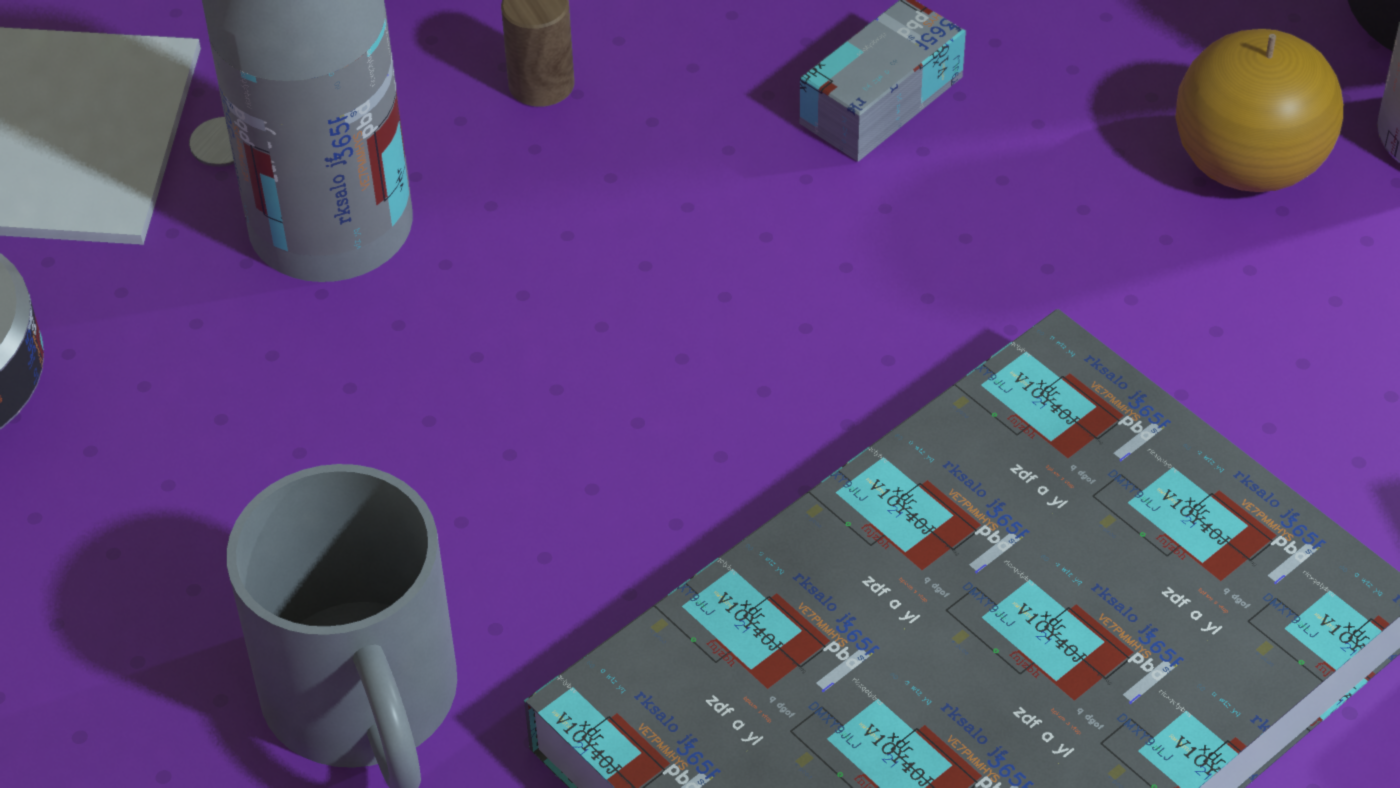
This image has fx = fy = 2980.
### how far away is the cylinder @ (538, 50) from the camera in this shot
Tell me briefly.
Looks like 115.6 centimetres.

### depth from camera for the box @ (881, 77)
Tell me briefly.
Depth: 115.0 centimetres.

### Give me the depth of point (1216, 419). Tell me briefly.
Close to 107.5 centimetres.

